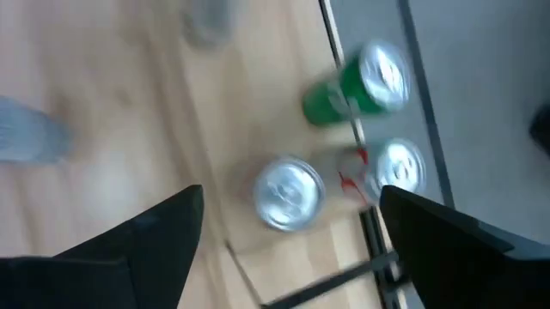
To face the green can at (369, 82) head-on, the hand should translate 73 millimetres to the right and 27 millimetres up.
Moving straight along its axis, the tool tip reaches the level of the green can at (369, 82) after 154 millimetres.
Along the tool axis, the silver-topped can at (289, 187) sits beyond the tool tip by 98 millimetres.
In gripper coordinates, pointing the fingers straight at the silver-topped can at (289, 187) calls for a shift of 1 millimetre to the right and 46 millimetres down.
